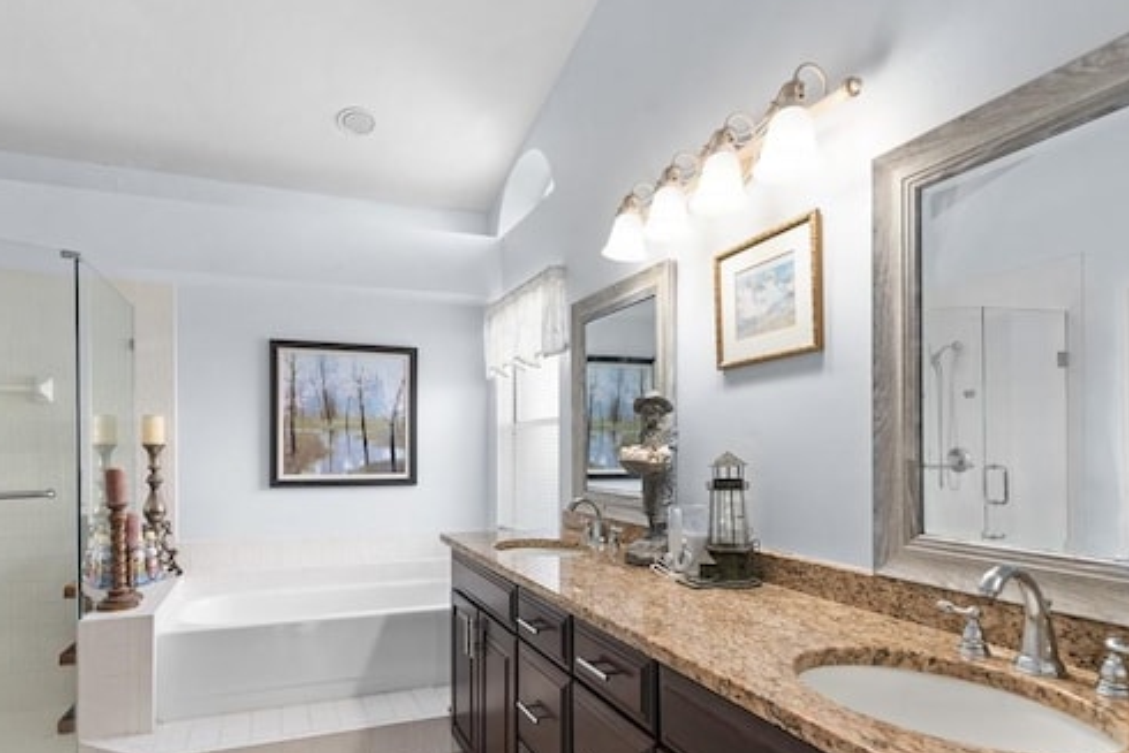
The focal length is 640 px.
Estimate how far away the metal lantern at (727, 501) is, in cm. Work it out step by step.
Edges: (730, 452), (729, 551)
True size ≈ 25.7 cm
Apparent size = √((730 − 729)² + (551 − 452)²) = 99 px
Depth = focal length × true size / apparent size = 640 × 25.7 / 99 = 166.1 cm
